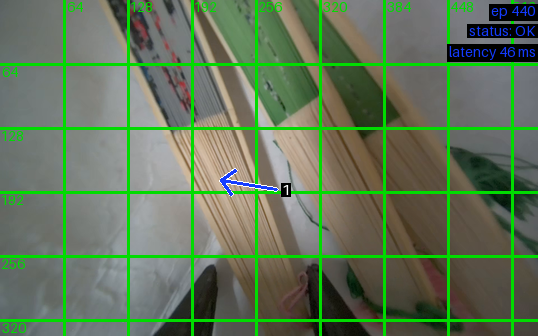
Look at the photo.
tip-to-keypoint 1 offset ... Left by 19 mm, up by 47 mm, forward by 7 mm
